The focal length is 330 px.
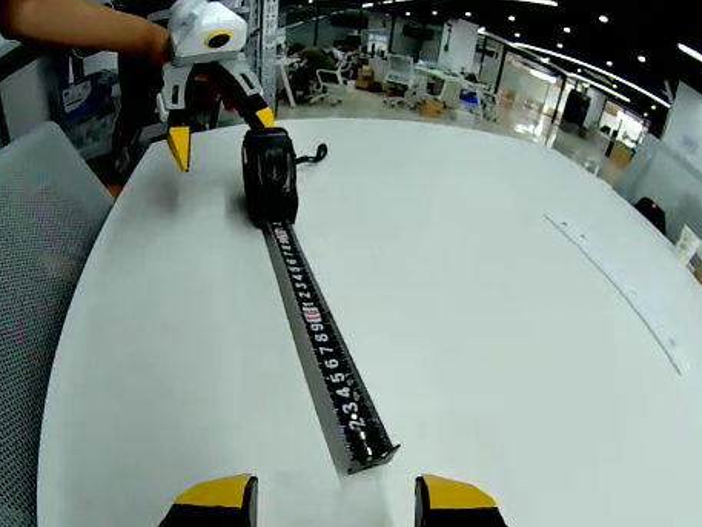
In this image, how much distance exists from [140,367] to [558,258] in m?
0.413

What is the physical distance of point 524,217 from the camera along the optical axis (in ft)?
1.283

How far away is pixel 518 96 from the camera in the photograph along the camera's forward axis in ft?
14.589

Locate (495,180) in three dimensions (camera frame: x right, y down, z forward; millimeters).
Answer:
(231, -141, 479)

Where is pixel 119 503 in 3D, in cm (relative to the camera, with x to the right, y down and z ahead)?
(-11.7, 11.4, 9.7)

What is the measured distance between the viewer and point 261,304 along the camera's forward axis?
0.709 feet

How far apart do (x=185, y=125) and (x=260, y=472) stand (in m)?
0.325

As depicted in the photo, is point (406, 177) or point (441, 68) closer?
point (406, 177)

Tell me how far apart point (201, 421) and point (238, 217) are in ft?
0.670

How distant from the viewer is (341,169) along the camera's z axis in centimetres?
41.0

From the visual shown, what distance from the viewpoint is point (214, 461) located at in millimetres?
129

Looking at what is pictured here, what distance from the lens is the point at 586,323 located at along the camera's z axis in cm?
24.7

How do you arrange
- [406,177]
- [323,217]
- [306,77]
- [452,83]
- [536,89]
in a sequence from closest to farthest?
[323,217] < [406,177] < [306,77] < [452,83] < [536,89]

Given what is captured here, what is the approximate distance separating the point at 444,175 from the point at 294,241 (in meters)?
0.280

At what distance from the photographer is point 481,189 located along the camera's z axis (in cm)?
43.3

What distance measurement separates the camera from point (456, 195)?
0.399 m

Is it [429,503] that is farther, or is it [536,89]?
[536,89]

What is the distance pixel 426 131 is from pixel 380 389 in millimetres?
610

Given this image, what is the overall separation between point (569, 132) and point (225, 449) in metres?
6.092

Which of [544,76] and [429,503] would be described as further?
[544,76]

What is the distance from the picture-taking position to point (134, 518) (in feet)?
0.308

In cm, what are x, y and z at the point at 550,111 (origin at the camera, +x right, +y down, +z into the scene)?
(336.2, -273.8, 435.6)

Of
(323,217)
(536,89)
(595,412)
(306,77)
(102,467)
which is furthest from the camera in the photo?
(536,89)
